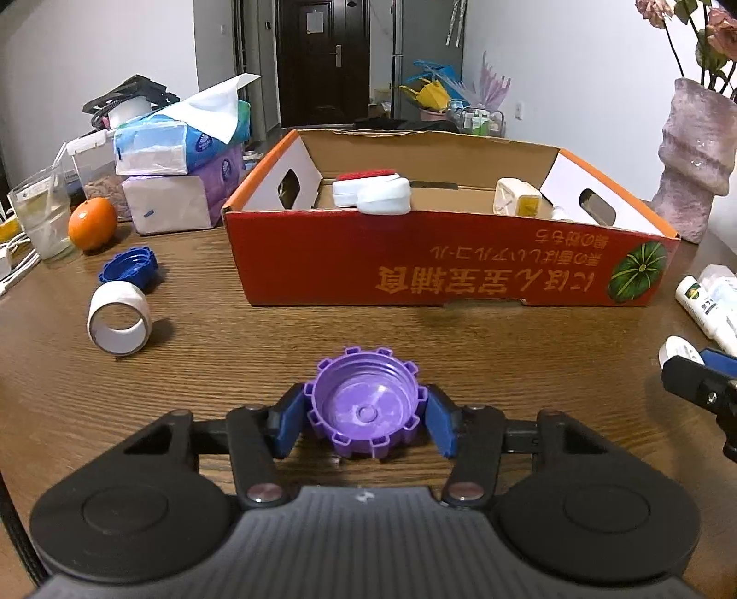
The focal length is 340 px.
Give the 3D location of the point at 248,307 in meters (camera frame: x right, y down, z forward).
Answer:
(-0.080, 0.000, 0.226)

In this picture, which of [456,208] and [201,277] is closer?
[201,277]

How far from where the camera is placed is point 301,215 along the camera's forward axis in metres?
0.178

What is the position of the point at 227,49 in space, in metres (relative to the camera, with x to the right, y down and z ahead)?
(-1.249, -2.303, 2.246)

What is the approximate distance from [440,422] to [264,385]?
101 mm

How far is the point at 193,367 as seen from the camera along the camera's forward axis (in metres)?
0.185

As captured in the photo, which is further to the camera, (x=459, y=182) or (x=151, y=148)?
(x=459, y=182)

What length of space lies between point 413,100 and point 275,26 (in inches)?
101.58

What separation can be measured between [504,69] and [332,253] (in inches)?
79.02

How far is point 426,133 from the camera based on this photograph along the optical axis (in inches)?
13.90

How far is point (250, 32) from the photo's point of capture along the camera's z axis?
105.86 inches

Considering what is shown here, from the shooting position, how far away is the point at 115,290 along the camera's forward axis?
173mm

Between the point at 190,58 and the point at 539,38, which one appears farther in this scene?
the point at 190,58

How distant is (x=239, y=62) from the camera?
8.646 ft

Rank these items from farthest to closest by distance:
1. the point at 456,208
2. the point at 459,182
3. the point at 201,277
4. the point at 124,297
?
the point at 459,182 > the point at 456,208 > the point at 201,277 > the point at 124,297

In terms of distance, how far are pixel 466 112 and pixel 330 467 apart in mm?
1914

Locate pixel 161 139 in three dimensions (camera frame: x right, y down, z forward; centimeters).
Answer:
(-19.1, -15.6, 25.2)

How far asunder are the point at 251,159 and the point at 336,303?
2.863m

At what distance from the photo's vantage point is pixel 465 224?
0.181 meters

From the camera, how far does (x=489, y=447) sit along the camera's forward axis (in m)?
0.078

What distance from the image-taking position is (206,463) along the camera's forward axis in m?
0.140

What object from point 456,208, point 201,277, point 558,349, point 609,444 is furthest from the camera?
point 456,208

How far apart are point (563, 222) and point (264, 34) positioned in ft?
14.486
